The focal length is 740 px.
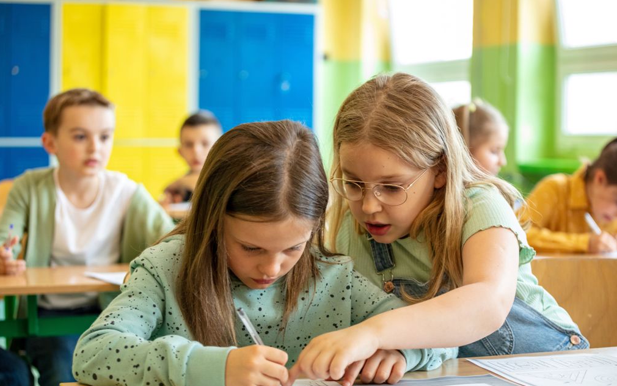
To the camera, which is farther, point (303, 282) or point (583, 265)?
point (583, 265)

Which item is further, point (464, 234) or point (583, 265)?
point (583, 265)

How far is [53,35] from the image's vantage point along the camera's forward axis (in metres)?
5.68

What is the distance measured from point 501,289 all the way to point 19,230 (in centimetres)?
188

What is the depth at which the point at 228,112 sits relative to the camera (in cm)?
602

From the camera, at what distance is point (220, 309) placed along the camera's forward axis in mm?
1239

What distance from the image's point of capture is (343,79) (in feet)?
21.6

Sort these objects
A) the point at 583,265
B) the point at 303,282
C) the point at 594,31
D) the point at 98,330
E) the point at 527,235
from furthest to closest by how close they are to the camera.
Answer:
the point at 594,31
the point at 527,235
the point at 583,265
the point at 303,282
the point at 98,330

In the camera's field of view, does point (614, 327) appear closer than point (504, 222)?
No

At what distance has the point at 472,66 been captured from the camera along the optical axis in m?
4.98

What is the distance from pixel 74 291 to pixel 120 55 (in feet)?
13.4

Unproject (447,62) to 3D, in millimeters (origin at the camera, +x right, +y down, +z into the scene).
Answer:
(1084, -1017, 5783)

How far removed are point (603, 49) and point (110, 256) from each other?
10.8 ft

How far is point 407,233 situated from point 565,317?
1.23 ft

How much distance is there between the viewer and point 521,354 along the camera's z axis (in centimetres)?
130

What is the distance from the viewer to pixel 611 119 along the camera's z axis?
4.52 meters

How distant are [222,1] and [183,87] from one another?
0.77 m

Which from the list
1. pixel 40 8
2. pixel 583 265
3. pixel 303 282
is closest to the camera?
pixel 303 282

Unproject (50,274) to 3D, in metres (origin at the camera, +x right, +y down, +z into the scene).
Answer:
(-0.78, 0.25, 2.25)

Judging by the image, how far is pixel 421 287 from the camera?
1.45 meters

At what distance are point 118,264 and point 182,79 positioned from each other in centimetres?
354

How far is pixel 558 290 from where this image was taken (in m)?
1.75

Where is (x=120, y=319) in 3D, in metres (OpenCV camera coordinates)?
(-0.29, 0.19, 1.13)
